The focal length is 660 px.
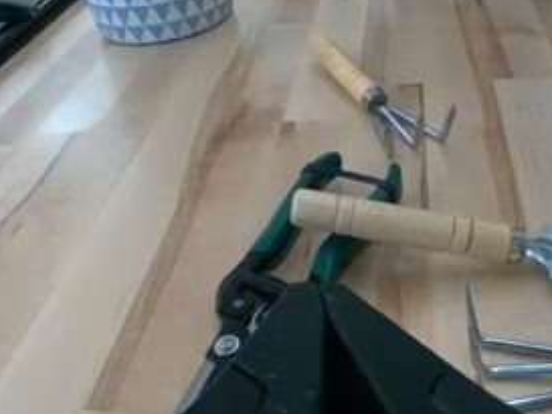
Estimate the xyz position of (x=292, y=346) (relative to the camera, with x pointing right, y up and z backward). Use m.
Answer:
(0.002, -0.017, -0.081)

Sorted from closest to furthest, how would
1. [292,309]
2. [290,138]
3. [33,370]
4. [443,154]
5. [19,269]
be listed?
[292,309] < [33,370] < [19,269] < [443,154] < [290,138]

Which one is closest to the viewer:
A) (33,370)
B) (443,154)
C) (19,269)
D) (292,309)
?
(292,309)

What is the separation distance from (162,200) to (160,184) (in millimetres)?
18

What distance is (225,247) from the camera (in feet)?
1.06

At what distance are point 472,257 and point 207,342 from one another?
123mm

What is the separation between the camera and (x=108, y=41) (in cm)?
58.6

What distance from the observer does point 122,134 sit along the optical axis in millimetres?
438

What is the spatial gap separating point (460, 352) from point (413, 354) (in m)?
0.18

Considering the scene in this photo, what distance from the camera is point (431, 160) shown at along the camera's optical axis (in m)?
0.36

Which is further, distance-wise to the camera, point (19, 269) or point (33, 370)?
point (19, 269)

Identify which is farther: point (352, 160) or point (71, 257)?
point (352, 160)

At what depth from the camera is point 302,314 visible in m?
0.09

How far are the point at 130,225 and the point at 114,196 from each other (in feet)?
0.11

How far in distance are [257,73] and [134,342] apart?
263 millimetres

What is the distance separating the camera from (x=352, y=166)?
36.7 cm

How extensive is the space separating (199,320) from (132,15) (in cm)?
35.0

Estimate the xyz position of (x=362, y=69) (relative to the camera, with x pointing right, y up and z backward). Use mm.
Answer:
(62, 98, -466)

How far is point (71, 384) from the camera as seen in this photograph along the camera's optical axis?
26.4cm

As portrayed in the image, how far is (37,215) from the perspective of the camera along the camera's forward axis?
37.0 centimetres

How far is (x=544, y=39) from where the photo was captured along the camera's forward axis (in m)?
0.47

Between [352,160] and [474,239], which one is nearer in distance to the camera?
[474,239]

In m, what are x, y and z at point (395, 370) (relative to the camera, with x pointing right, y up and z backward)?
(0.013, -0.018, -0.074)
